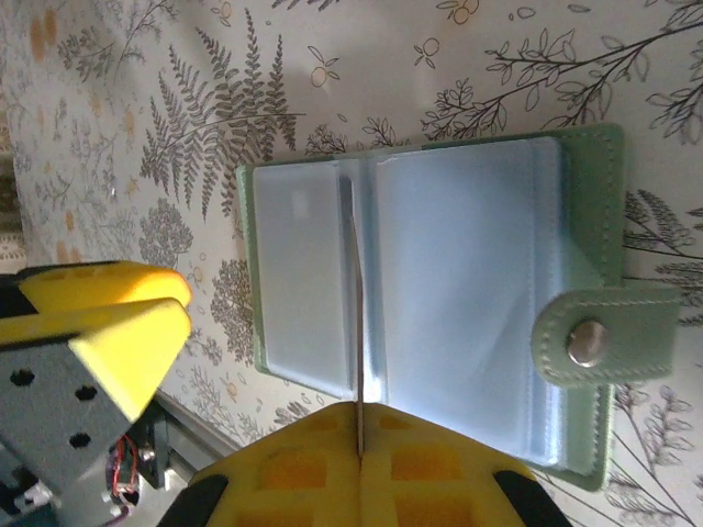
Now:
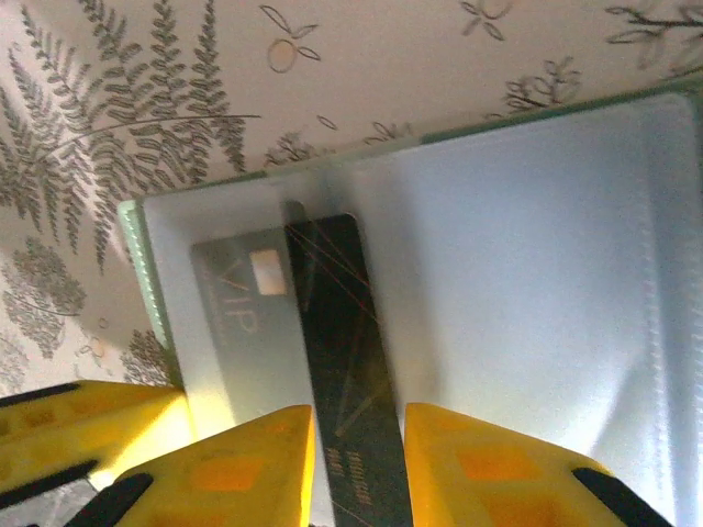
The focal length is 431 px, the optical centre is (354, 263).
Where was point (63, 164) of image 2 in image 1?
[185, 147]
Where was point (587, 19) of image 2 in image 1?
[476, 56]
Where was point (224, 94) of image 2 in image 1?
[285, 100]
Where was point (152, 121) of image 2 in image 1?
[242, 118]
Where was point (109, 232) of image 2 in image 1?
[211, 192]
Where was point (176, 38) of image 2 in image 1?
[259, 65]
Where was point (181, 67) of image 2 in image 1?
[261, 83]
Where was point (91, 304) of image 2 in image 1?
[196, 243]
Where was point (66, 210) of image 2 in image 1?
[185, 178]
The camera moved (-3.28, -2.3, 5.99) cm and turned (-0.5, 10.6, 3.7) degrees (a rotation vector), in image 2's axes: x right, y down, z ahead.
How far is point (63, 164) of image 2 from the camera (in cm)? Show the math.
Match in image 1: (185, 147)
Lens distortion: small
With the camera's turn undone = (185, 147) rotated by (0.5, -10.6, -3.7) degrees = (76, 146)
Parallax in y = 146 - 164 = -18 px
Pixels from centre = 146 - 263 = -117 px
Depth = (focal length · move down - pixels from centre · move ahead) / parallax = (431 · (-2.3) - (-117) · 5.99) / (-18) = (-991.3 - (-700.83)) / (-18) = -290.47 / (-18) = 16.1 cm
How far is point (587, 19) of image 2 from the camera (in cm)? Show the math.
Match in image 1: (476, 56)
Lens distortion: small
With the camera's turn undone = (476, 56) rotated by (0.5, -10.6, -3.7) degrees = (380, 53)
Parallax in x = 380 - 587 = -207 px
Pixels from centre = 380 - 354 = 26 px
Depth = (focal length · move right - pixels from centre · move ahead) / parallax = (431 · (-3.28) - 26 · 5.99) / (-207) = (-1413.68 - 155.74) / (-207) = -1569.42 / (-207) = 7.6 cm
